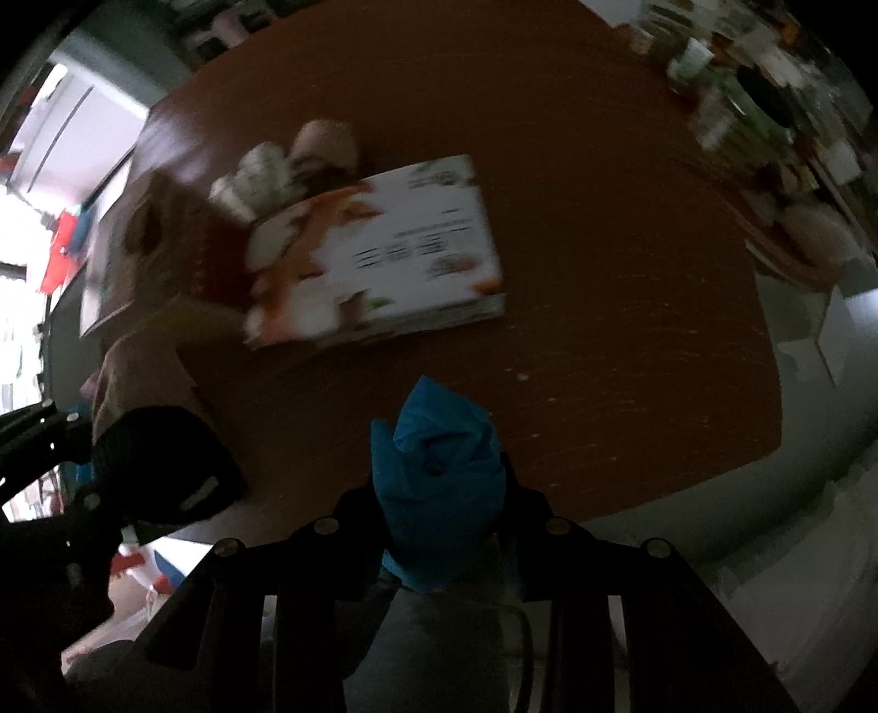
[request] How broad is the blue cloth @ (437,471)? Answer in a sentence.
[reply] The true width of the blue cloth @ (437,471) is 3.5 centimeters.
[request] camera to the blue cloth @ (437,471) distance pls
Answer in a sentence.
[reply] The depth at the blue cloth @ (437,471) is 9.0 centimeters.
